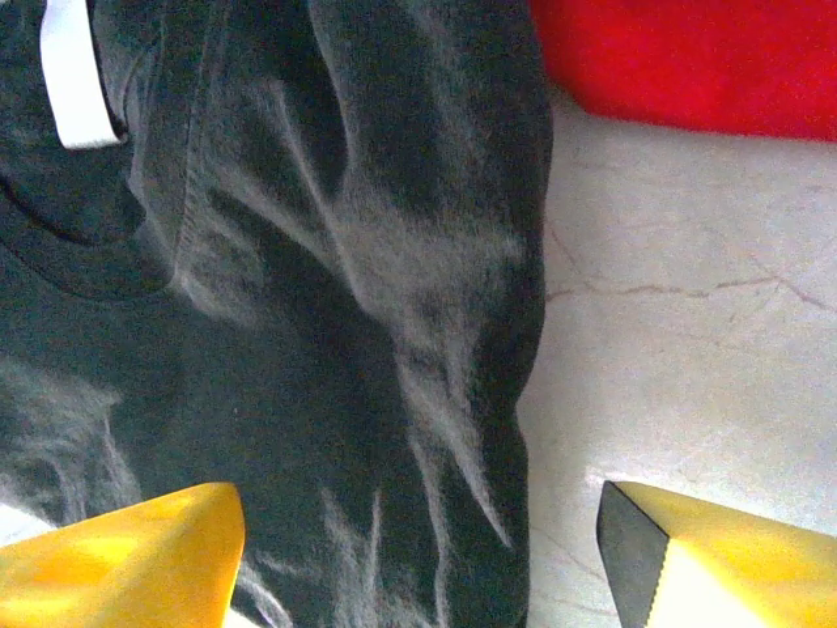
Prompt: Someone wants to drag the black cloth located at (x=277, y=295) to the red cloth located at (x=725, y=66). Do they drag it right or left in the picture?
Response: right

Prompt: From the camera's point of view, does the red cloth located at (x=725, y=66) need to move closer or farther to get to the black cloth located at (x=277, y=295)?
Response: farther

Prompt: To reach the black cloth located at (x=277, y=295), which vertical direction in the picture must the red cloth located at (x=725, y=66) travel?
Response: down

